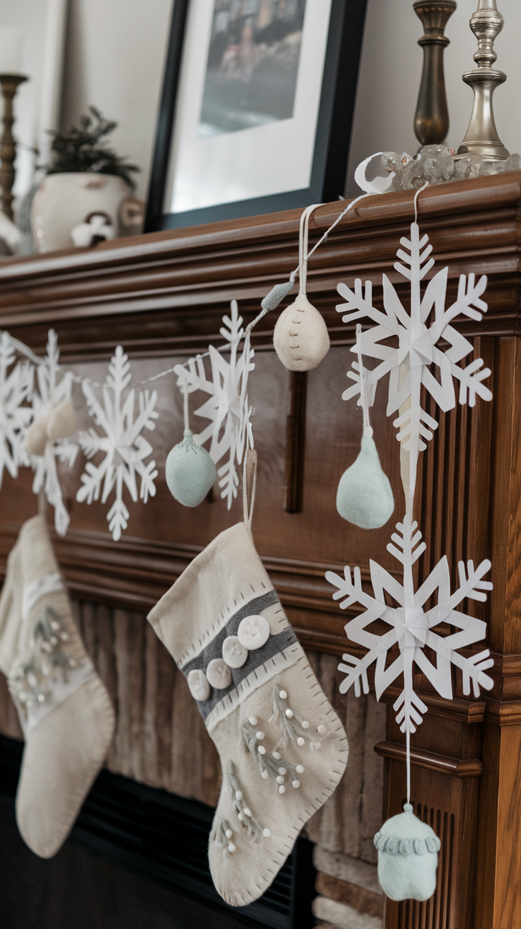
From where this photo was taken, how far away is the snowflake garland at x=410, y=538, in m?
I'd say 1.25 metres.
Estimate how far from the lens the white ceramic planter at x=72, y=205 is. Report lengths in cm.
That's 176 centimetres.
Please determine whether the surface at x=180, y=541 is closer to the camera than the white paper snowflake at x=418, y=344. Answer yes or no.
No.
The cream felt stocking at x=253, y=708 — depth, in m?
It's 1.35 metres away.
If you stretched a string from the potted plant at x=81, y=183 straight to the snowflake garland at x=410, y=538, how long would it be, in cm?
Around 79 centimetres.
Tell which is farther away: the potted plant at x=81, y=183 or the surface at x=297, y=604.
the potted plant at x=81, y=183
